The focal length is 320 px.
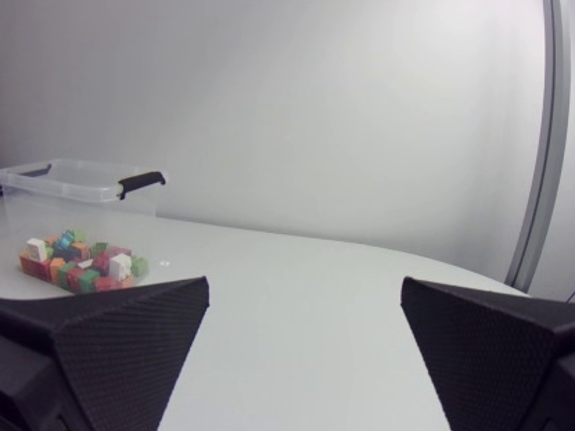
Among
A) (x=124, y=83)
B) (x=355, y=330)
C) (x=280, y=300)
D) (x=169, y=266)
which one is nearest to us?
(x=355, y=330)

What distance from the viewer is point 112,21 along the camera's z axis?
0.692 m

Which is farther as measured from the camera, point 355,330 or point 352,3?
point 352,3

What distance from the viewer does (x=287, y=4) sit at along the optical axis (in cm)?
67.3

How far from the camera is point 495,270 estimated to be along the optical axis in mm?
832

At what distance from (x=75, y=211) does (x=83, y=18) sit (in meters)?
0.786

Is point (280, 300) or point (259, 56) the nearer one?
point (280, 300)

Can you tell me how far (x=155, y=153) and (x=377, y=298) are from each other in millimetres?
660

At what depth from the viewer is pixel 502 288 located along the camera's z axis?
22.77 inches

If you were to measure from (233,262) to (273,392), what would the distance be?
33.9 centimetres

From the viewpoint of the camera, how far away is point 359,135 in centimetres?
75.5

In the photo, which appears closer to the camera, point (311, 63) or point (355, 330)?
point (355, 330)

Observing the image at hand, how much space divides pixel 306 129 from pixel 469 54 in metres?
0.504

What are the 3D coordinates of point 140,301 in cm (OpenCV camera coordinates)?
(-3.5, 2.0, 6.6)

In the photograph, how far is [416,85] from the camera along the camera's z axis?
711 millimetres

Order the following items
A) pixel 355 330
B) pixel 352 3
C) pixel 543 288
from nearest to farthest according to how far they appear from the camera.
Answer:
pixel 355 330 < pixel 352 3 < pixel 543 288

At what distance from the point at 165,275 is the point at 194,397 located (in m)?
0.283

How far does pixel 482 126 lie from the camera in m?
0.724

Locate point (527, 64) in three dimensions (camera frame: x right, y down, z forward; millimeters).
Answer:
(710, -450, 658)

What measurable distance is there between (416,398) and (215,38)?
33.41 inches

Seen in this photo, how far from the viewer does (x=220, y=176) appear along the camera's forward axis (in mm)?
801

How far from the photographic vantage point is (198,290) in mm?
96

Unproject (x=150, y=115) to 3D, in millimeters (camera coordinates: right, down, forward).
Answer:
(-375, -265, 767)
